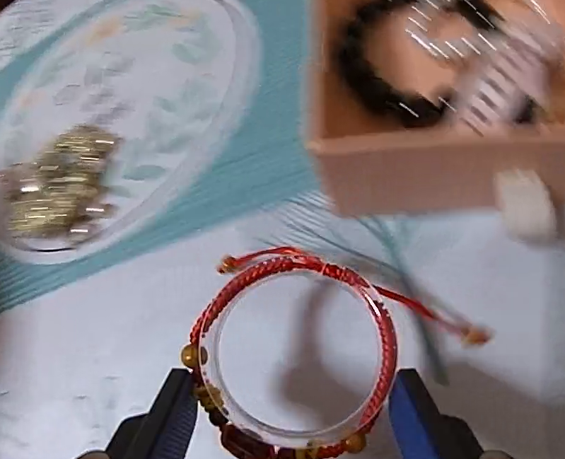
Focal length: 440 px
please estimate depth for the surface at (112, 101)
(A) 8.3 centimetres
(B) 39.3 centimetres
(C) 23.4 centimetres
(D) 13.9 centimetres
C
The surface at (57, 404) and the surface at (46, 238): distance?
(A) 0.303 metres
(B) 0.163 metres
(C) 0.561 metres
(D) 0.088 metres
D
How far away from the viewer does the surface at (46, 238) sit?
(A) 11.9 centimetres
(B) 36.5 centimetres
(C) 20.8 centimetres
C
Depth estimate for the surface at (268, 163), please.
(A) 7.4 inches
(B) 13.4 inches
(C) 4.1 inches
A
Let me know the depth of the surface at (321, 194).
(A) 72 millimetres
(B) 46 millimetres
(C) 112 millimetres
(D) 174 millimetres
D
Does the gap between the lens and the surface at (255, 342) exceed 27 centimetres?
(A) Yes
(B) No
B
